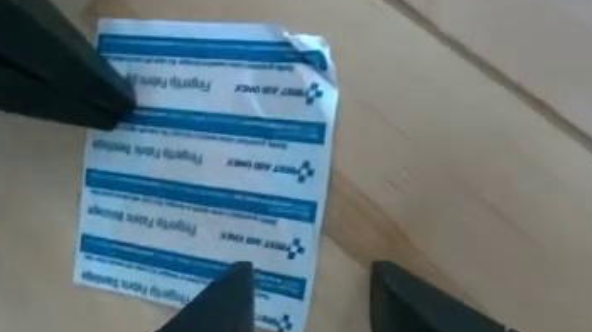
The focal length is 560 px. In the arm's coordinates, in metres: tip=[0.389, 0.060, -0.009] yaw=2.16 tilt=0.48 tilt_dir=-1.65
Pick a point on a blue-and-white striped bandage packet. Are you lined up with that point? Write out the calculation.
Blue-and-white striped bandage packet: at (209, 172)
Where the gripper would land: (329, 291)
Gap right in the picture: about -0.026 m
Gap up in the picture: about 0.024 m
Picture right, in the arm's axes = (cos(yaw), sin(yaw)) = (cos(2.16), sin(2.16)) = (-0.556, 0.831)
Picture up, in the arm's axes = (-sin(yaw), cos(yaw)) = (-0.831, -0.556)
Move = gap right * picture right + gap up * picture up = -0.026 * (-0.556, 0.831) + 0.024 * (-0.831, -0.556) = (-0.005, -0.035) m
Goal = tip + move = (0.389, 0.060) + (-0.005, -0.035) = (0.384, 0.025) m
Length of the move = sqrt((-0.005)^2 + (-0.035)^2) = 0.035 m
Lined up (within 0.02 m)? 0.035 >= 0.02, so no
